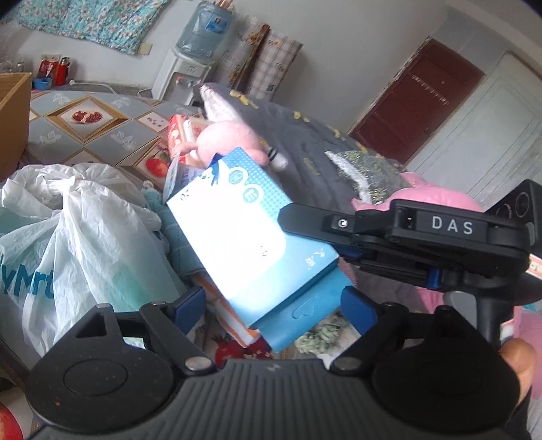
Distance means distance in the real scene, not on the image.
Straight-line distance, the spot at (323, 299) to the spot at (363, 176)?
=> It comes to 22.6 in.
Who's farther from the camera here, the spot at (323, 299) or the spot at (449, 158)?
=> The spot at (449, 158) sits farther back.
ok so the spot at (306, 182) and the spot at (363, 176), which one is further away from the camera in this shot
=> The farther one is the spot at (363, 176).
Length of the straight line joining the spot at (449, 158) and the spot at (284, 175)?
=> 93.1 in or so.
